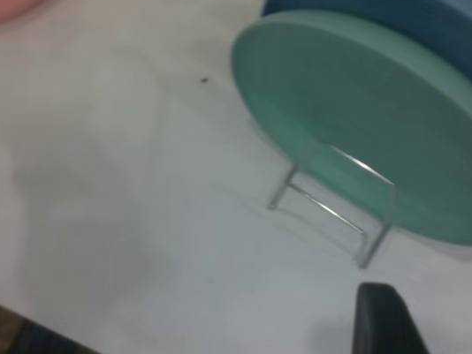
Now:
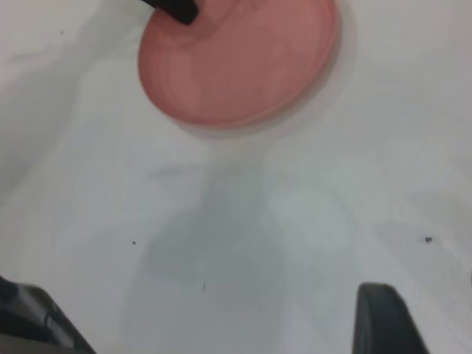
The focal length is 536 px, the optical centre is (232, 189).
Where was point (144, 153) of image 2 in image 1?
out of view
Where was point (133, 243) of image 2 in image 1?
out of view
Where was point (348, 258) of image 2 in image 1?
[145, 112]
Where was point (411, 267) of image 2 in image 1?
[197, 106]
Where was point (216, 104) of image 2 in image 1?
out of view
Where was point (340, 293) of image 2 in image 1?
[145, 143]
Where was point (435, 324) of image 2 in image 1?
[224, 144]
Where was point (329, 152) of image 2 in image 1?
[107, 26]
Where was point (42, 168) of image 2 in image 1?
out of view
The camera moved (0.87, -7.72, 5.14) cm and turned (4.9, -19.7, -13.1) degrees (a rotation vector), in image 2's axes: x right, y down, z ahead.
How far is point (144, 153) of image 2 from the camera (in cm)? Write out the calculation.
Same point in image 1: out of view, so can't triangulate
Estimated depth ≈ 53.2 cm
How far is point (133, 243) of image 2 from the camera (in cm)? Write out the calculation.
Same point in image 1: out of view, so can't triangulate
Estimated depth ≈ 49.4 cm
